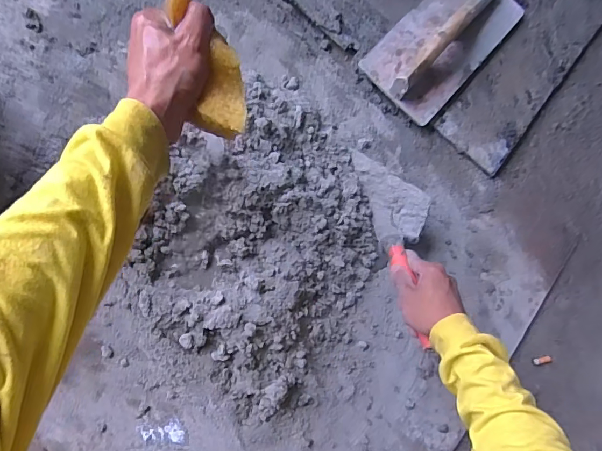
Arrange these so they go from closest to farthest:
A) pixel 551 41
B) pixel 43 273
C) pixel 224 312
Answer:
pixel 43 273 → pixel 224 312 → pixel 551 41

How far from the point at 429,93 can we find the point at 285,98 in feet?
0.808

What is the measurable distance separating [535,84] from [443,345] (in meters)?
0.575

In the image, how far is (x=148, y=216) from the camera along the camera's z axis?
1.908 feet

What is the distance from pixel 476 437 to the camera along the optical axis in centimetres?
41.1

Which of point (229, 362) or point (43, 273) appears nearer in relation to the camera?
point (43, 273)

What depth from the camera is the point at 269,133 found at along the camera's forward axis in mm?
658

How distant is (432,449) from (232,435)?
0.317m

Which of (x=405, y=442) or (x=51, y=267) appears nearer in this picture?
(x=51, y=267)

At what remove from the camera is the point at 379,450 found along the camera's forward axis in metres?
0.636

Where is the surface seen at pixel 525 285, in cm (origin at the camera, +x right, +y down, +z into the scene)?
(38.1, 10.6, 74.8)

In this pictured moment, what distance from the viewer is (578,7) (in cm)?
86.7

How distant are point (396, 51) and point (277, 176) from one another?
0.317 meters

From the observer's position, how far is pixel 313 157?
0.688 m

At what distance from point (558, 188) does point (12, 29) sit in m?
0.924

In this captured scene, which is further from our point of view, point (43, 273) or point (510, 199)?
point (510, 199)

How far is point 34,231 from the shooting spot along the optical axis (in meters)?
0.259

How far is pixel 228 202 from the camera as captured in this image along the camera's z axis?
0.614 meters

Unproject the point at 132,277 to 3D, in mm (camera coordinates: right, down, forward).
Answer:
(-228, 71, 563)

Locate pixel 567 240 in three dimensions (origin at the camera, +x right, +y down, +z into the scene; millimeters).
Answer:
(464, 30, 783)

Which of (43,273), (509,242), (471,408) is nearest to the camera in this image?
(43,273)

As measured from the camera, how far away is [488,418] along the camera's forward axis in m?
0.405

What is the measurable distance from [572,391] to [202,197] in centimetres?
69.9
